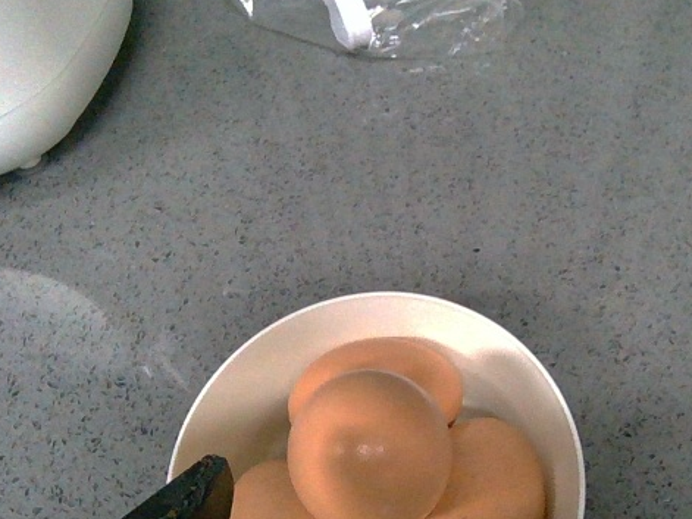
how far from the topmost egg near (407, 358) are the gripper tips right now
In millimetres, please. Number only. 88
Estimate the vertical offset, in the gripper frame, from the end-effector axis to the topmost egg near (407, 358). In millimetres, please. down: 27
